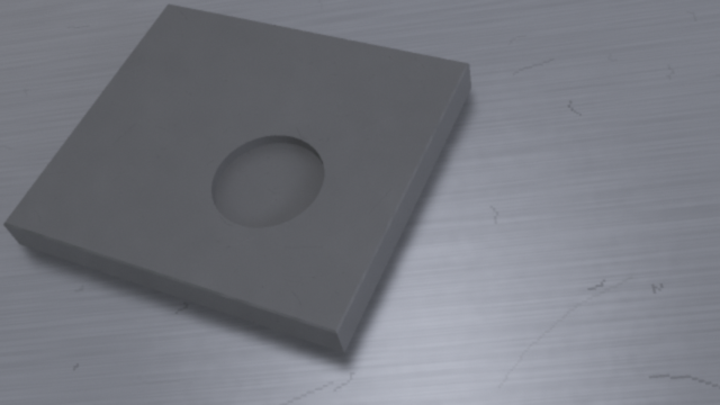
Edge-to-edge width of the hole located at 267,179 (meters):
0.030
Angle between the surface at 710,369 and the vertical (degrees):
90
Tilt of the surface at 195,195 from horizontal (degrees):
0
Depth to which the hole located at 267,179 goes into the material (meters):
0.003
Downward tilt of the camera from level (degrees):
53
